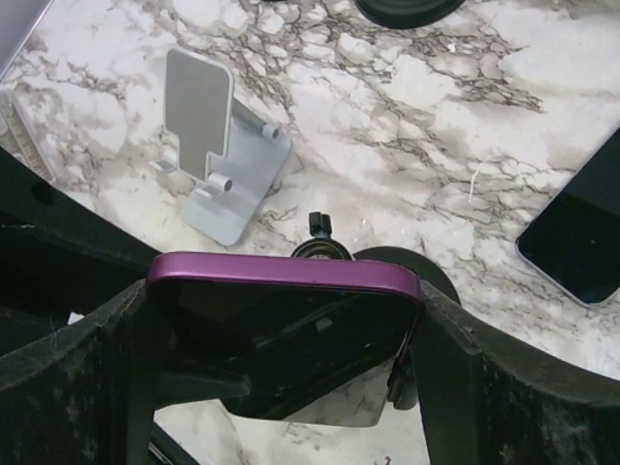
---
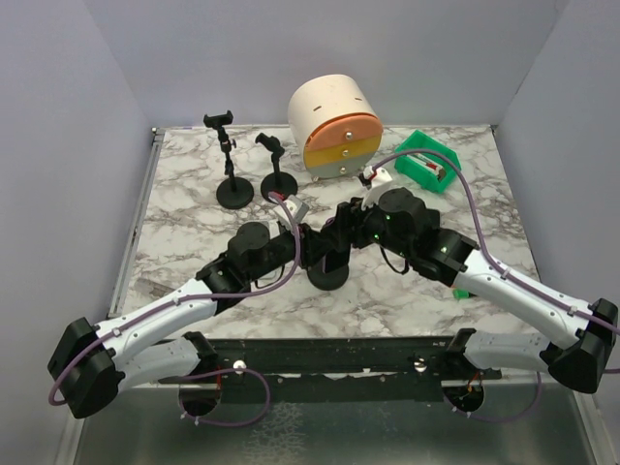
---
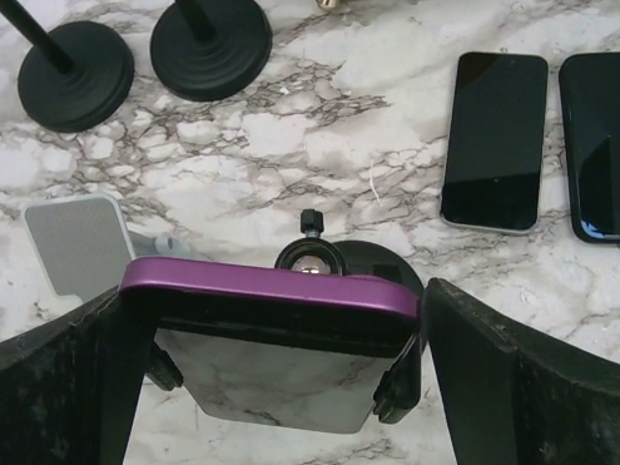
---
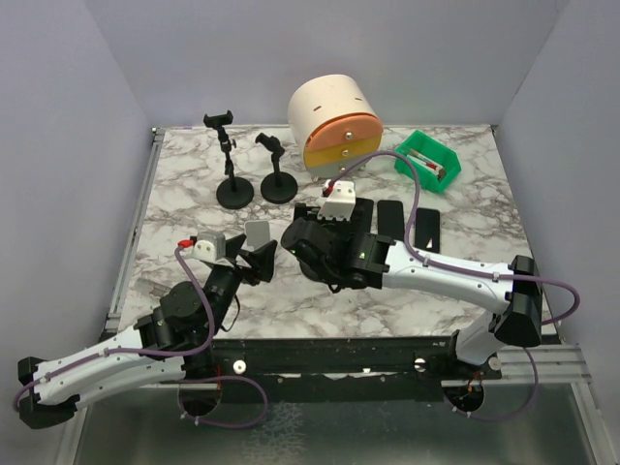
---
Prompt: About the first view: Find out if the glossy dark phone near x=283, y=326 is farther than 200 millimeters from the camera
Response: No.

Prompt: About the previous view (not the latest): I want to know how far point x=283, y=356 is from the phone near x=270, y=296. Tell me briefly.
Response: I'd say 35 millimeters.

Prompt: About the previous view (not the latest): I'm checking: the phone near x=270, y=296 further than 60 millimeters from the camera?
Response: Yes.

